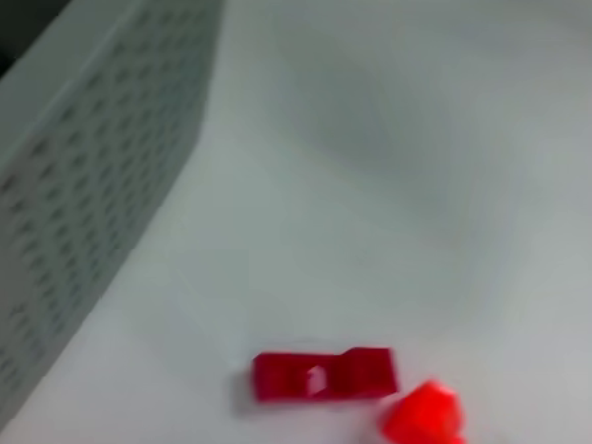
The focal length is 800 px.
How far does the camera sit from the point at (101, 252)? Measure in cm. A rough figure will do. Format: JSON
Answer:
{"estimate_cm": 24}
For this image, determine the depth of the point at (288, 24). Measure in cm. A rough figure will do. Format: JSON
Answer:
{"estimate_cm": 35}
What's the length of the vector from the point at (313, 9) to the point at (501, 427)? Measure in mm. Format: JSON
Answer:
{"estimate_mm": 188}
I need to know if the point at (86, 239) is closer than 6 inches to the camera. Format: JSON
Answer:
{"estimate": false}
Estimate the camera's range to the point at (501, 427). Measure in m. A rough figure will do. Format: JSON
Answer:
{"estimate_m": 0.29}
